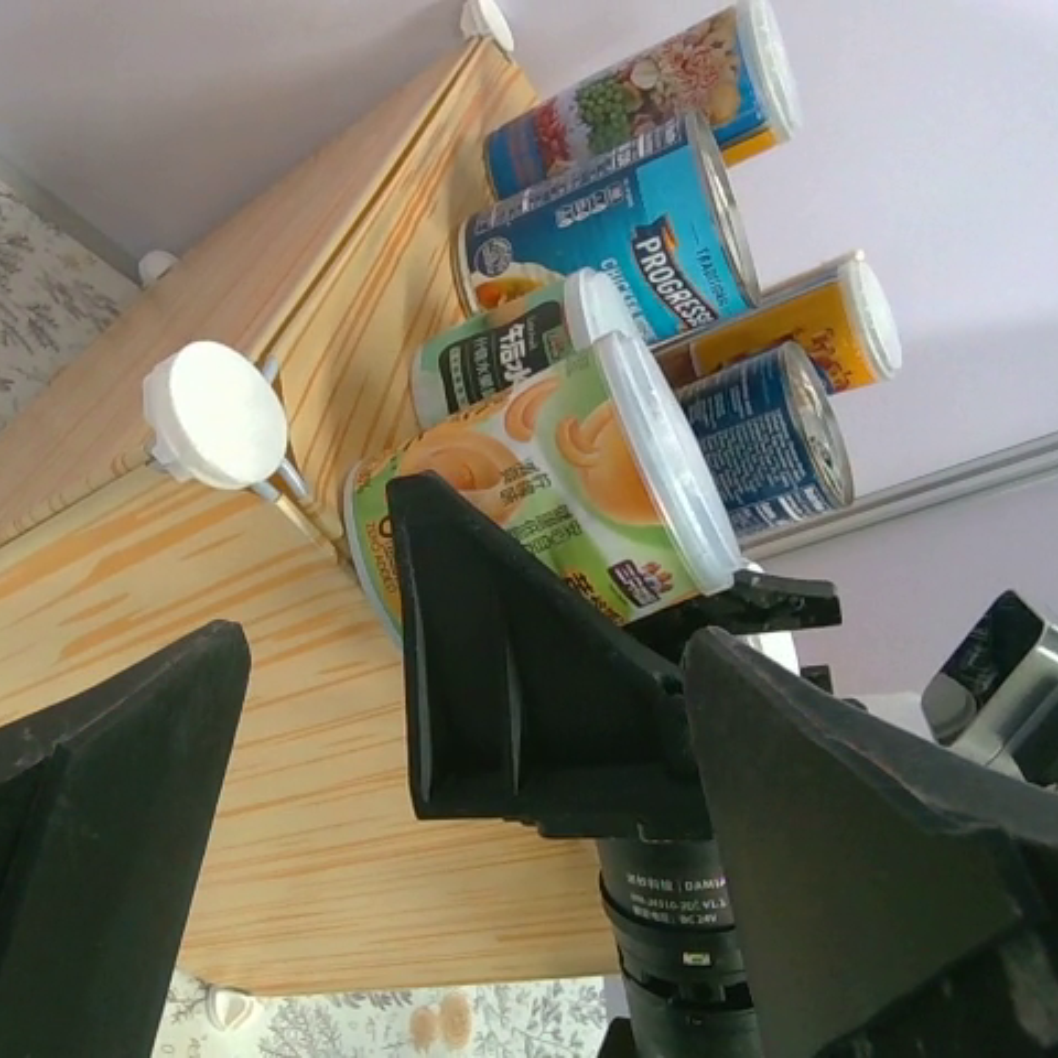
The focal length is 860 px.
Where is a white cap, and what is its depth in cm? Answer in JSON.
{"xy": [214, 413], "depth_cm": 19.7}
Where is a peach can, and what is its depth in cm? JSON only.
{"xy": [583, 461], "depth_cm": 20.6}
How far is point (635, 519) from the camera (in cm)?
20.3
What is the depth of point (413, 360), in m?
0.31
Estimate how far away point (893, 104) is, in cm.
57.0
